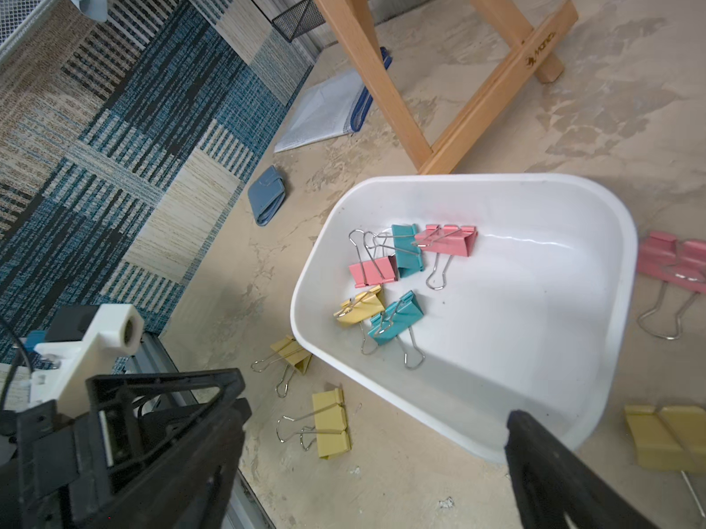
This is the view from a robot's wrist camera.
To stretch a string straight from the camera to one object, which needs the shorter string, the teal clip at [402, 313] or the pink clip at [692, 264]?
The pink clip.

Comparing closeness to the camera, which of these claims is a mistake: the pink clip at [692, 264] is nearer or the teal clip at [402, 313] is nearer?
The teal clip is nearer.

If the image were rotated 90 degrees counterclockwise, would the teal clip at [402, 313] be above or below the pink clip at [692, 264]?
Below.

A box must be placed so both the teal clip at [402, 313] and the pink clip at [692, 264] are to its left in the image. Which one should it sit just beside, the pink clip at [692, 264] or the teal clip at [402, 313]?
The pink clip.

